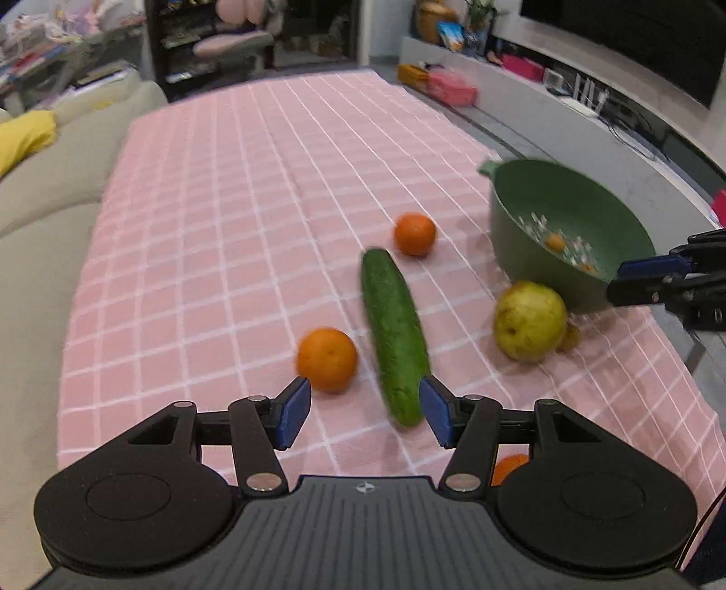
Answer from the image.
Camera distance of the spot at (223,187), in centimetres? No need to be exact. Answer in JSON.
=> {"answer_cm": 40}
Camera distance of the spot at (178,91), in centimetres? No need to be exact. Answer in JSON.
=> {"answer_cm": 181}
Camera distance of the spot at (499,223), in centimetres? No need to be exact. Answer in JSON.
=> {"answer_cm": 27}
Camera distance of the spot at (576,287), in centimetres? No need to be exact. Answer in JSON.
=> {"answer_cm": 24}
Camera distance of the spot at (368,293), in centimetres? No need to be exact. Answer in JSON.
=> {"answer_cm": 27}
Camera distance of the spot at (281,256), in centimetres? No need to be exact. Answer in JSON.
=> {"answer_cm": 32}
